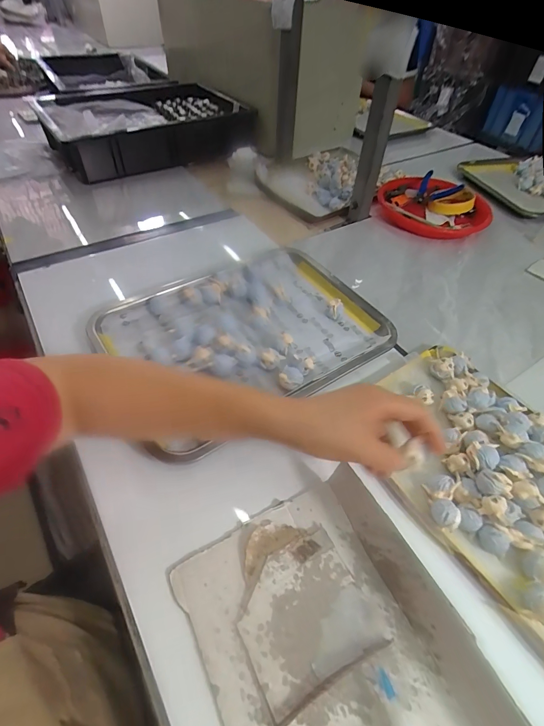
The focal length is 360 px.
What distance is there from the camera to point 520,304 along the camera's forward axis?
586 mm

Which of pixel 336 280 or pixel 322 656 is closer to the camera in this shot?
pixel 322 656

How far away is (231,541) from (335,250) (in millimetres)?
511

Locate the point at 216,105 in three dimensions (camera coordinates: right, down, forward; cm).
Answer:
(-16.1, -74.6, 103.2)

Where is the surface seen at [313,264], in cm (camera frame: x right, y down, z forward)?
(6.8, -16.1, 58.4)

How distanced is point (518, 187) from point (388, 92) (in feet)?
1.640

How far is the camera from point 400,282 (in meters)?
0.587

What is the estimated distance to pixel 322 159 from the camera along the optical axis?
85.2 centimetres

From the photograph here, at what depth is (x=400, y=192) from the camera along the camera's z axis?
77.7 centimetres

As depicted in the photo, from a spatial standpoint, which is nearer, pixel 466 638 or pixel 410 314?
pixel 466 638

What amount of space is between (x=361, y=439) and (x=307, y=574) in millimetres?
131

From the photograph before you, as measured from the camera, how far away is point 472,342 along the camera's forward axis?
0.521 meters

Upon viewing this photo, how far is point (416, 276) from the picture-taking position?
1.966 ft

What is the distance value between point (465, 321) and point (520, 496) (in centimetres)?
29.7

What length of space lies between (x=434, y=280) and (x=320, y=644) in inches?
21.24

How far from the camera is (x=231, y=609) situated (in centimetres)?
28.6

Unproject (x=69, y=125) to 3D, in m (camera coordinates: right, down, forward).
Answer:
(-0.409, -0.480, 0.719)

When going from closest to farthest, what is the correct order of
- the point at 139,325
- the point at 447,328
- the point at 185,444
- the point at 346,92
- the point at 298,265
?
the point at 185,444, the point at 139,325, the point at 447,328, the point at 298,265, the point at 346,92

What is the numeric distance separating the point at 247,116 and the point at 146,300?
608 millimetres

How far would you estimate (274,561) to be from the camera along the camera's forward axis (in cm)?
30.8

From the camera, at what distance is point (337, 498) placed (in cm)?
34.8

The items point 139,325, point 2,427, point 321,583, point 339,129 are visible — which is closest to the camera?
point 2,427
